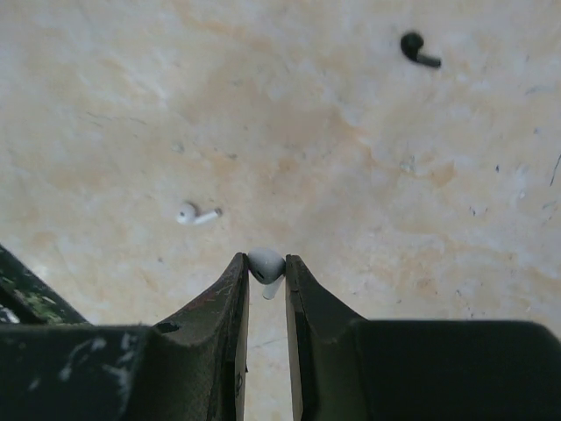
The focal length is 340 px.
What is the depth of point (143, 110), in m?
0.26
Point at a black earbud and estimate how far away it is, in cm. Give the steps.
Pixel: (412, 41)
Edges: (404, 35), (429, 66)
Span in the image = sqrt((429 - 404)^2 + (66 - 35)^2) = 40 px
True span ≈ 2.7 cm
Distance = focal length * true span / span in the image = 340 * 2.7 / 40 = 23.0 cm
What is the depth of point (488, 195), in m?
0.24
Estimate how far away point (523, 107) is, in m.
0.23
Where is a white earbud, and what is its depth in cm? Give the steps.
Pixel: (188, 217)
Edges: (178, 213), (221, 213)
Span in the image = 221 - 178 = 43 px
True span ≈ 3.4 cm
Distance = focal length * true span / span in the image = 340 * 3.4 / 43 = 26.9 cm
